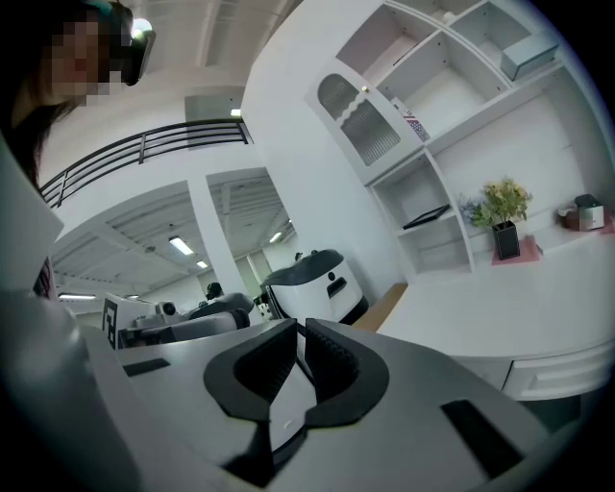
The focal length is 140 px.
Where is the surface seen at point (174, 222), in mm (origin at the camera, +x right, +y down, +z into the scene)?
(-2494, -442, 2168)

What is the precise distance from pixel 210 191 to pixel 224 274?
1437mm

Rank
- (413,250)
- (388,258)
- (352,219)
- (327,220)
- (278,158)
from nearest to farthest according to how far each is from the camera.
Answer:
(413,250)
(388,258)
(352,219)
(327,220)
(278,158)

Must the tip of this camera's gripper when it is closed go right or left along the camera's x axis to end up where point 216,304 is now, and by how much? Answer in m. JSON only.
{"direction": "left", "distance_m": 0.408}

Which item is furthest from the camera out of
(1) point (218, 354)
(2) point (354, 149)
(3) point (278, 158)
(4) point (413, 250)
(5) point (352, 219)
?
(3) point (278, 158)

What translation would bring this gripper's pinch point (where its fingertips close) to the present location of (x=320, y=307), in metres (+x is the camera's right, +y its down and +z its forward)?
(0.085, 0.288, 0.664)

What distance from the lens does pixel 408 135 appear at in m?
0.381

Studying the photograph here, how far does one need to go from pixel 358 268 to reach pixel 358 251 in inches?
6.09

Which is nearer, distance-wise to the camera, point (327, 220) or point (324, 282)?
point (324, 282)

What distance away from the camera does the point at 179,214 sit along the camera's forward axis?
6.806 feet

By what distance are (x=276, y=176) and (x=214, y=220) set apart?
899mm

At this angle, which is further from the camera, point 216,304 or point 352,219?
point 352,219

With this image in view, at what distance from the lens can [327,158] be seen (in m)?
1.028

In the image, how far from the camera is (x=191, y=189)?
4.174 ft

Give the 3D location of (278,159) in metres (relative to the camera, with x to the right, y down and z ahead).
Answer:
(-0.330, -1.002, 1.535)

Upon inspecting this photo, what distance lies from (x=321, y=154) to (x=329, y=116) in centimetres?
47.4

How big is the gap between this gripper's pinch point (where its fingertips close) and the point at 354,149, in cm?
71.6

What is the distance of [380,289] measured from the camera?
3.407 feet

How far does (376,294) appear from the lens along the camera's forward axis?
1.079 meters

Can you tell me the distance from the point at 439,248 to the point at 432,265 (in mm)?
107

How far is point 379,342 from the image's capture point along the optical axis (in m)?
0.067

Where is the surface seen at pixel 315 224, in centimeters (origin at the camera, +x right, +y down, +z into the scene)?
(9.0, -21.2, 141.8)

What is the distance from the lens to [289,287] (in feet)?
2.681

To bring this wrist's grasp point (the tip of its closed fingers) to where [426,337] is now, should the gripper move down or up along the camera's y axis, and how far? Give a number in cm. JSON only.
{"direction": "down", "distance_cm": 19.4}

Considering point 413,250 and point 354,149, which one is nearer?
point 354,149

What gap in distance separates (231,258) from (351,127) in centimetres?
139.5

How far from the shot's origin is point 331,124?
60.0 cm
